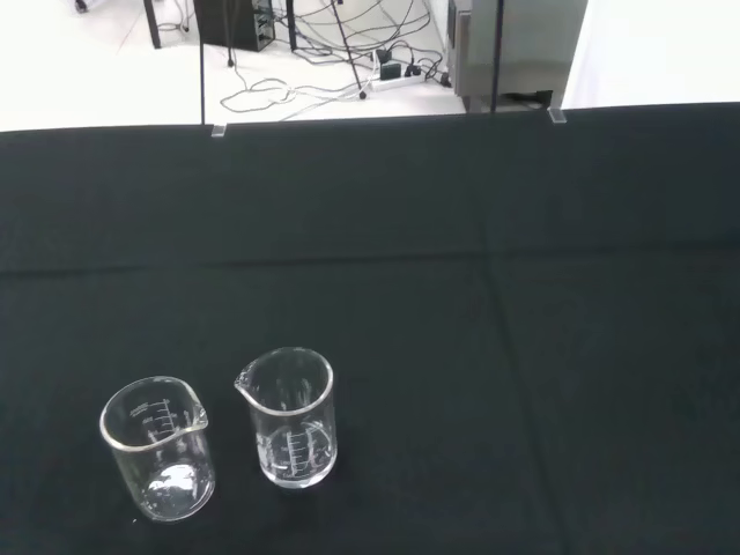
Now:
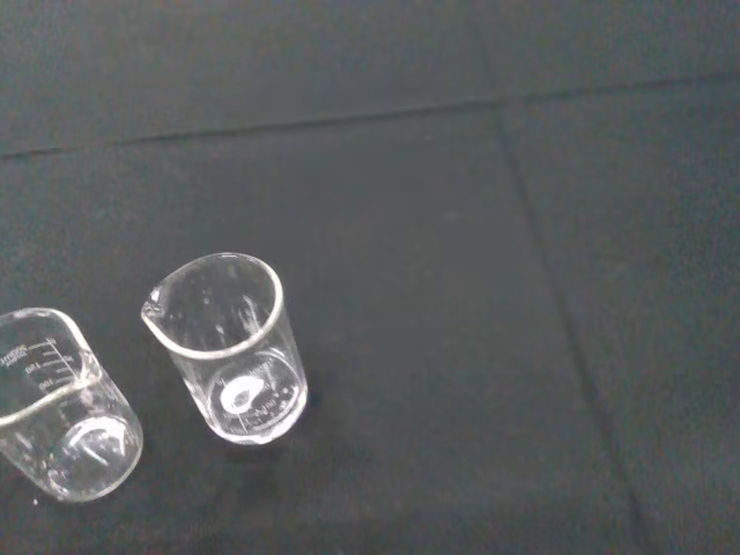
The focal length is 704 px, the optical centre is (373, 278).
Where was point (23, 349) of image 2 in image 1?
[146, 405]
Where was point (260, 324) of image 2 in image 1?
[313, 399]
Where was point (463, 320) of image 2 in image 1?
[453, 410]
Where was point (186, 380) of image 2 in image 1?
[258, 434]
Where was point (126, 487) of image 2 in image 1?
[200, 513]
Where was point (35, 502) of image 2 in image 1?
[134, 521]
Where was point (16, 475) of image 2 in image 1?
[123, 501]
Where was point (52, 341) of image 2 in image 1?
[167, 401]
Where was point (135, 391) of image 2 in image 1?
[214, 444]
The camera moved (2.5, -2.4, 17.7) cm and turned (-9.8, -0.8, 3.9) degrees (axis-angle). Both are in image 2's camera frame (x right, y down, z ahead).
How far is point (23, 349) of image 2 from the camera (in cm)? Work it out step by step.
Match in image 1: (146, 405)
Lens distortion: small
Without the rotation = (146, 405) rotated by (9.8, 0.8, -3.9) degrees = (166, 297)
Disparity in x = 166 - 23 = 143 px
Pixels from centre = 166 - 373 = -207 px
Depth = (focal length * move right - pixels from centre * move ahead) / disparity = (704 * 2.5 - (-207) * 17.7) / 143 = (1760 - (-3663.9)) / 143 = 5423.9 / 143 = 37.9 cm
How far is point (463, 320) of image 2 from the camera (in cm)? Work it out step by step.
Match in image 1: (453, 410)
Lens distortion: small
Without the rotation = (453, 410) rotated by (9.8, 0.8, -3.9) degrees = (466, 282)
Disparity in y = 282 - 320 = -38 px
Pixels from centre = 282 - 278 = 4 px
Depth = (focal length * move down - pixels from centre * move ahead) / disparity = (704 * (-2.4) - 4 * 17.7) / (-38) = (-1689.6 - 70.8) / (-38) = -1760.4 / (-38) = 46.3 cm
